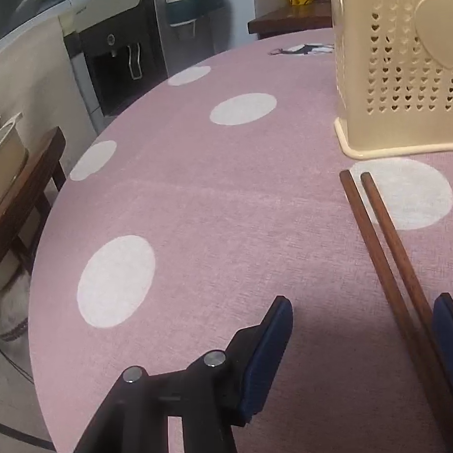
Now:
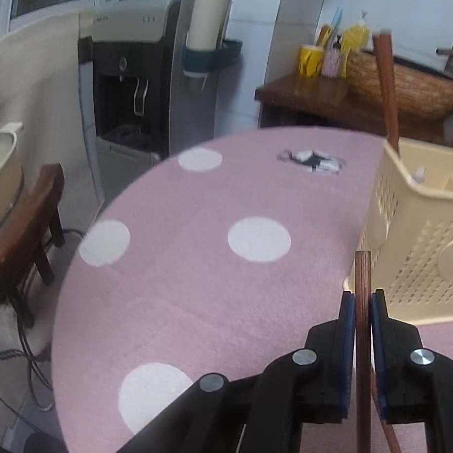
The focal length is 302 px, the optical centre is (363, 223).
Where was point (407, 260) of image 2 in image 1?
[375, 30]
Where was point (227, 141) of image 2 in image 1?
[217, 57]
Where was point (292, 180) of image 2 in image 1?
[282, 65]
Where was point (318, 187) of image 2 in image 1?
[310, 63]
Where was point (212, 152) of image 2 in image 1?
[201, 67]
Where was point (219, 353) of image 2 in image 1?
[185, 209]
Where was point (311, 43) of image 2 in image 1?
out of view
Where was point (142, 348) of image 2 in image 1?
[110, 228]
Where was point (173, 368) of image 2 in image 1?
[135, 237]
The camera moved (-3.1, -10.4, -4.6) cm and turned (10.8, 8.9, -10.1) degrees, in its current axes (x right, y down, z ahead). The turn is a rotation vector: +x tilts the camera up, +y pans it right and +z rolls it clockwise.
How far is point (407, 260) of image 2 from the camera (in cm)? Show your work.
Match in image 1: (375, 30)
Lens distortion: too large to triangulate
Estimated depth ≈ 20.8 cm
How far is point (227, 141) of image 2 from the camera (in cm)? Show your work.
Match in image 1: (217, 57)
Lens distortion: too large to triangulate
Estimated depth ≈ 45.7 cm
